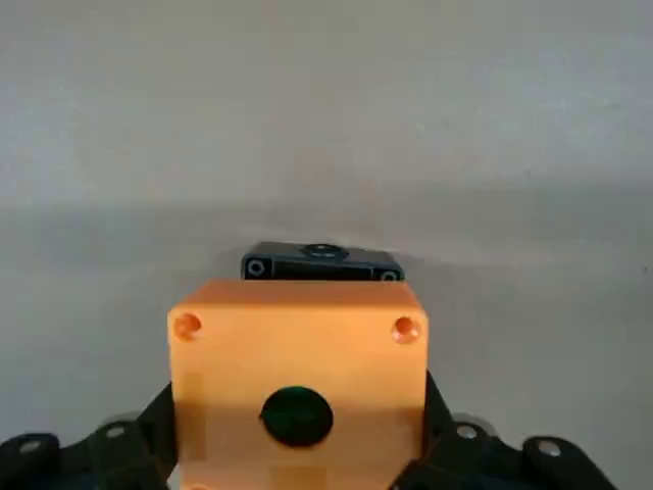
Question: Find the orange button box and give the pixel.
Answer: (295,336)

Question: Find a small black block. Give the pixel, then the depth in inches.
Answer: (321,264), 6.6 inches

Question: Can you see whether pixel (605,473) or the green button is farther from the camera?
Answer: Pixel (605,473)

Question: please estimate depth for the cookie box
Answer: No cookie box in view

